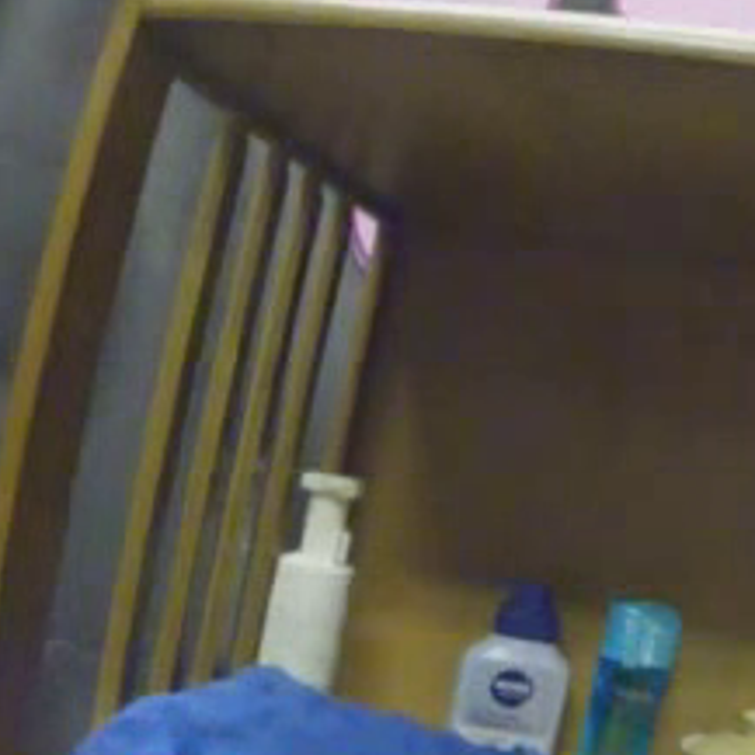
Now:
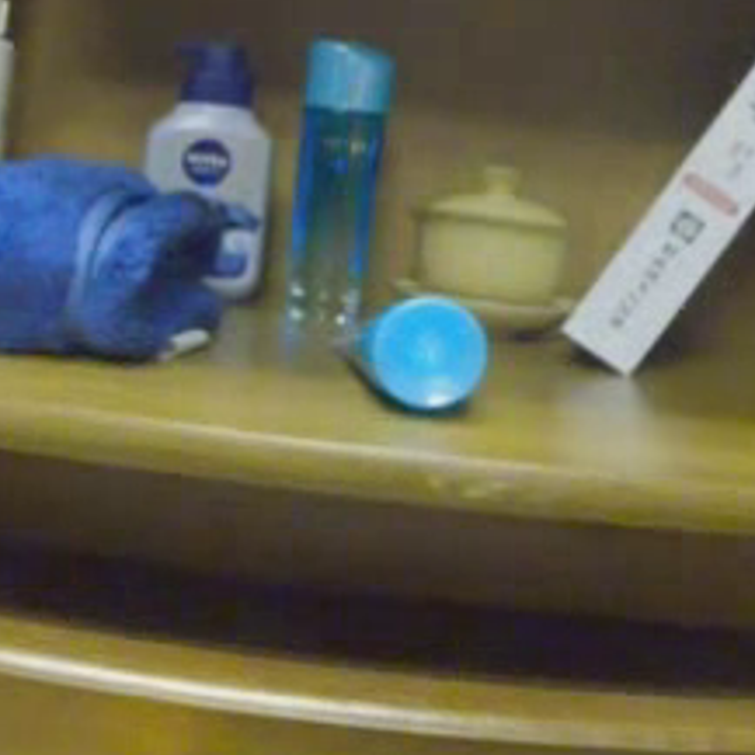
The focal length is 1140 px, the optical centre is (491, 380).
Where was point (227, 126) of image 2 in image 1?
[531, 659]
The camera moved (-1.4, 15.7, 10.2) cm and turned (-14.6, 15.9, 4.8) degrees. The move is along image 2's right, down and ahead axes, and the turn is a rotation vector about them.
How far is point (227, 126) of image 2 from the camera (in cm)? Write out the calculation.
Match in image 1: (531, 659)
Lens distortion: too large to triangulate
Estimated depth ~ 52.3 cm
